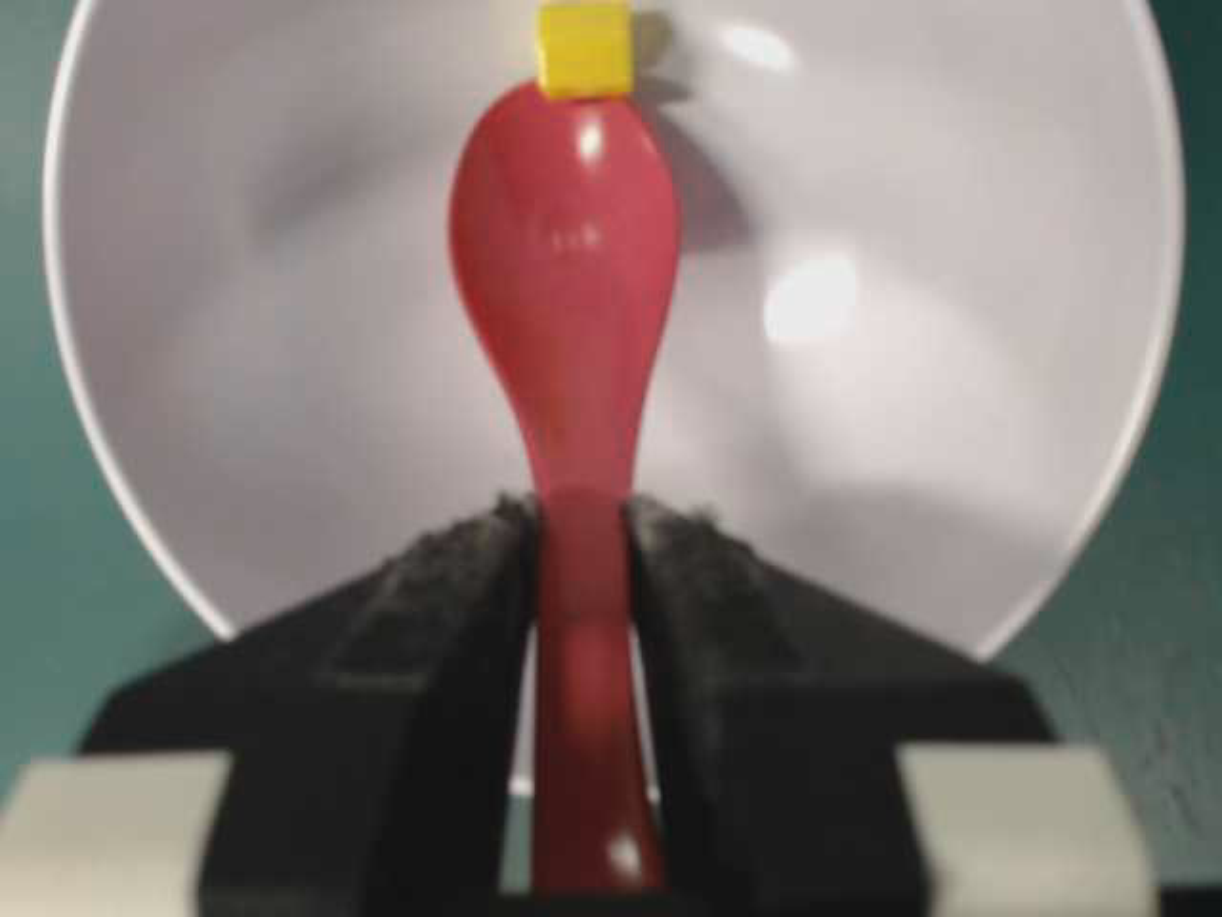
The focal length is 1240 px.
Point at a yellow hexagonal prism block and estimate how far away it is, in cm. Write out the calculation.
Position in the image: (585, 44)
Edges: (537, 50), (634, 50)
Size in the image = 634 - 537 = 97 px
True size ≈ 1.4 cm
Depth = focal length * true size / size in the image = 1240 * 1.4 / 97 = 17.9 cm
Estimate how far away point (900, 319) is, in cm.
19.9
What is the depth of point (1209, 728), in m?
0.233
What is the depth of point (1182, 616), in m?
0.229
